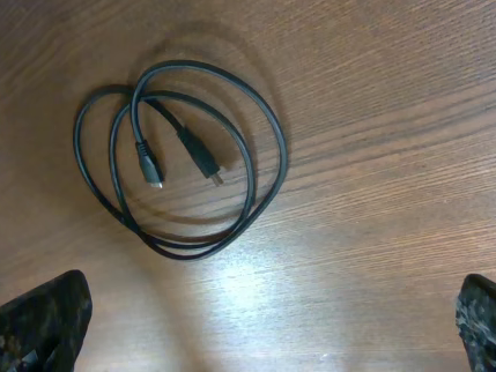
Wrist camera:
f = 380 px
(1) distance gripper fingertips→the black plug at (200, 154)?
Solution: Around 20.3 cm to the black plug at (200, 154).
